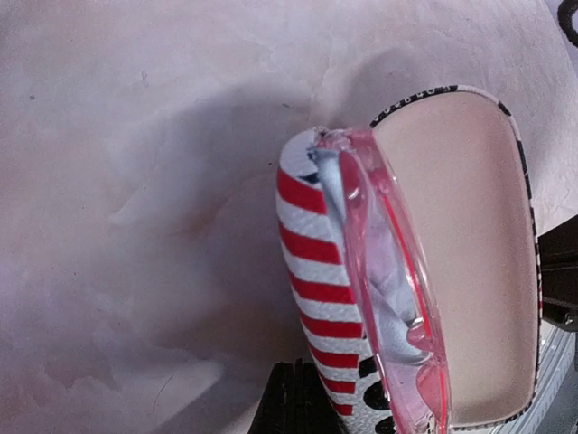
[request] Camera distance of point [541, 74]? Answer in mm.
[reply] 223 mm
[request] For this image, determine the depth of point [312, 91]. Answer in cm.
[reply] 10.9 cm
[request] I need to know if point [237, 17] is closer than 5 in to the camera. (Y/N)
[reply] Y
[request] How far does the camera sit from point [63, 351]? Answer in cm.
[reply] 7.3 cm
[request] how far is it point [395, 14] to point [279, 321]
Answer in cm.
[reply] 14.9 cm
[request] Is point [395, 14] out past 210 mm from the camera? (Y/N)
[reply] N
